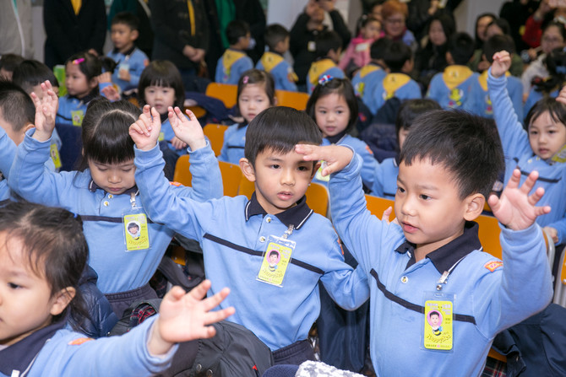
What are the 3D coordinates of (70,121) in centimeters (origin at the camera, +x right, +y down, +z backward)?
(-169, -54, -465)

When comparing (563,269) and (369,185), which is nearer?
(563,269)

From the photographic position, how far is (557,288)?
2.68 metres

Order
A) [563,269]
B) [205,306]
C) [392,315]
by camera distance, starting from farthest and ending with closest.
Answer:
[563,269] > [392,315] > [205,306]

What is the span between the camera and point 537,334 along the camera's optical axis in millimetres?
2078

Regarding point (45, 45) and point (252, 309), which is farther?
point (45, 45)

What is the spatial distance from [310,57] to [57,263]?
6.95 meters

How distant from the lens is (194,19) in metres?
6.67

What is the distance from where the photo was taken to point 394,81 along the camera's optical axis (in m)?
6.16

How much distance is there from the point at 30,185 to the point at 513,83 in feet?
15.9

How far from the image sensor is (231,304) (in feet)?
7.12

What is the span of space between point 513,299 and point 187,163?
2.13 metres

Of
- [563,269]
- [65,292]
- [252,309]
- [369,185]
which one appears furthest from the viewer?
[369,185]

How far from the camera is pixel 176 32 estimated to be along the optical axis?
21.4 feet

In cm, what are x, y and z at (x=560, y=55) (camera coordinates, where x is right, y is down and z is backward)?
(287, -138, -606)

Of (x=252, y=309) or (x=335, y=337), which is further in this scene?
(x=335, y=337)

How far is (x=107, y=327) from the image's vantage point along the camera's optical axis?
7.07ft

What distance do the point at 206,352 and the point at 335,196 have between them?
70 centimetres

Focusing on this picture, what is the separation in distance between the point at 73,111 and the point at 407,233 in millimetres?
3515

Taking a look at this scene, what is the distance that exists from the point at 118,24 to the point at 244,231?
494cm

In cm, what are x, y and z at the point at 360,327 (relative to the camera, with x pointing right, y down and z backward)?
(35, 63, -263)

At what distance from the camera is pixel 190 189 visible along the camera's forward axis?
2549mm

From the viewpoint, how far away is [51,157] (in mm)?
3168
